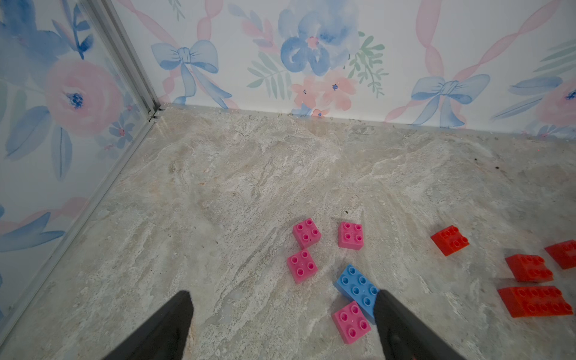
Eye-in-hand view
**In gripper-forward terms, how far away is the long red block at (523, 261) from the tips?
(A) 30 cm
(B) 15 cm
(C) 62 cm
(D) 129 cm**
(B)

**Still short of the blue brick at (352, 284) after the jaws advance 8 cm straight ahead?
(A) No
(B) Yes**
(B)

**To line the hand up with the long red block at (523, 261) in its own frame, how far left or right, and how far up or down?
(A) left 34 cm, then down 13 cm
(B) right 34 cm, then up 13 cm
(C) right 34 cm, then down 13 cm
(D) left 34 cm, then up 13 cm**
(C)

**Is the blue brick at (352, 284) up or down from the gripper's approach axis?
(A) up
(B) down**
(B)

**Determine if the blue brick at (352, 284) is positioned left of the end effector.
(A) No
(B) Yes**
(A)

